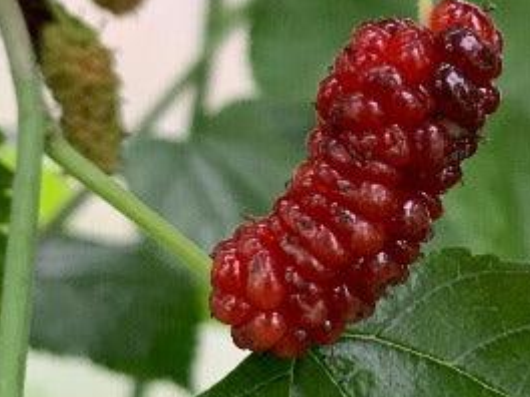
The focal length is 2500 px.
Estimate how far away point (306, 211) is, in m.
0.183
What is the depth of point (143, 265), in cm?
29.1
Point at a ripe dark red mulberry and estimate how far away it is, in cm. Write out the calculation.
Position in the image: (364, 179)
Opposite edges: (251, 347), (476, 7)
Apparent span = √((476 − 251)² + (347 − 7)²) = 408 px
Physical span ≈ 3.0 cm
Depth = focal length × physical span ÷ apparent span = 2500 × 3.0 ÷ 408 = 18.4 cm
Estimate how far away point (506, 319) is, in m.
0.202
